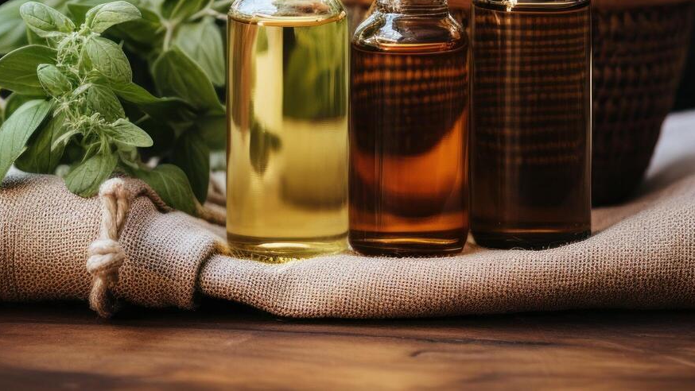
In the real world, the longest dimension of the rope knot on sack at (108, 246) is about 0.035 m.
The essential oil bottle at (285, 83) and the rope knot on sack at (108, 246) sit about 0.063 m from each other.
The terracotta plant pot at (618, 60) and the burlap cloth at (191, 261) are 0.142 m apart.
